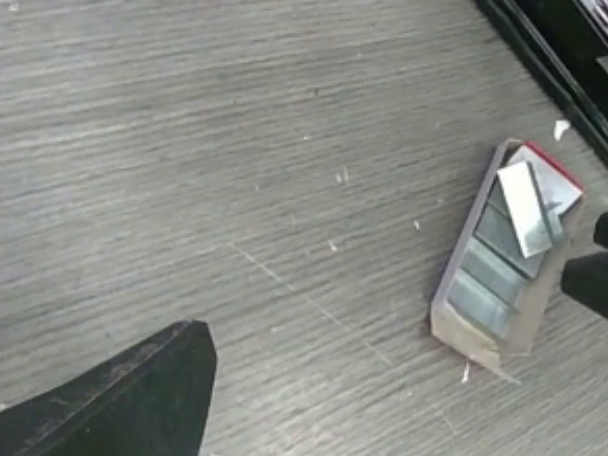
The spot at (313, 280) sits 26 centimeters from the camera.
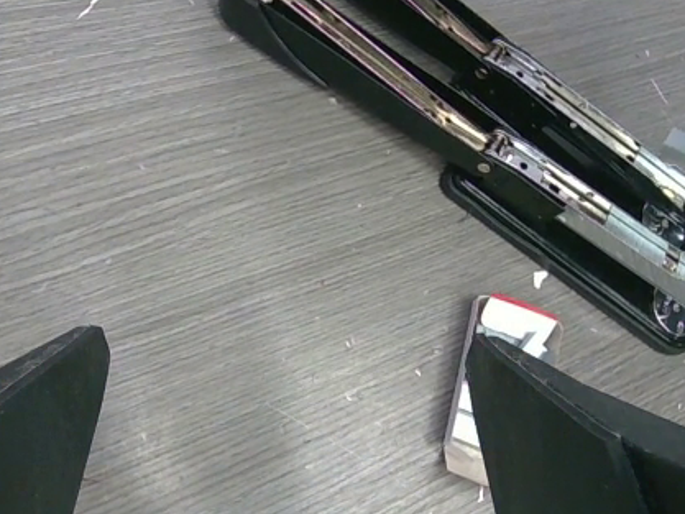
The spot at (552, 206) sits 30 centimeters from the camera.
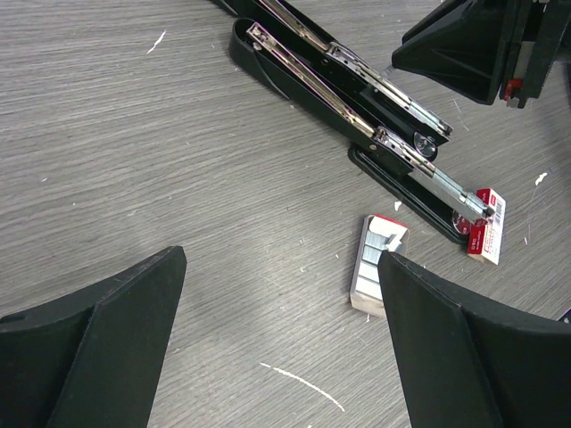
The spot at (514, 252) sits 38 centimeters from the camera.
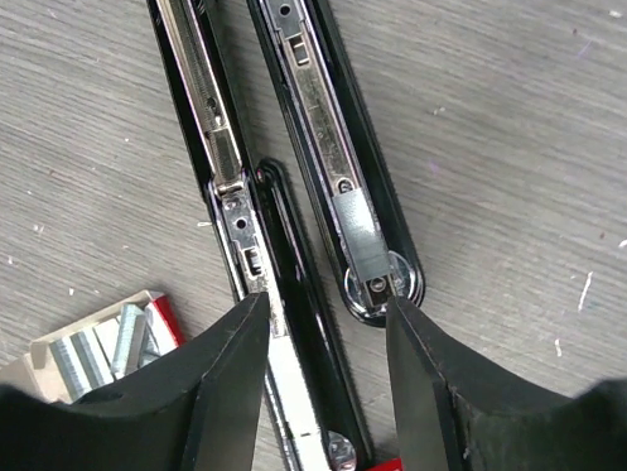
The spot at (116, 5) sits 22 centimeters from the camera.
